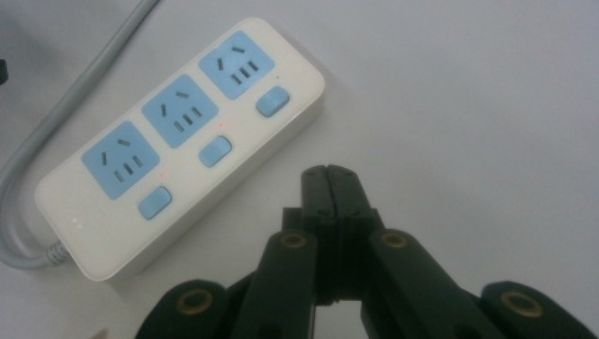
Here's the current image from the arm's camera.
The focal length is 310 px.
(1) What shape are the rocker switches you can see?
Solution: Rectangular with rounded corners
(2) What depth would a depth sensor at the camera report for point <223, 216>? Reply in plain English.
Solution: Estimated at 18.8 centimetres.
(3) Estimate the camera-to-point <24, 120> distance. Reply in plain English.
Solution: About 20.9 centimetres.
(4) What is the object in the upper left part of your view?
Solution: It is a white power strip with blue sockets and switches.
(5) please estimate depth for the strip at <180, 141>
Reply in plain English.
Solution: It's about 16.9 centimetres away.
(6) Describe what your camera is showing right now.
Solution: A black gripper points toward a plain pale surface, with a white and blue power strip and its grey cord lying to the left.
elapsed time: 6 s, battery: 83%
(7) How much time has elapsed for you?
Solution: 6 seconds have elapsed.
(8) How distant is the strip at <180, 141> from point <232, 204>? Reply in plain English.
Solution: About 4.9 centimetres, straight-line.
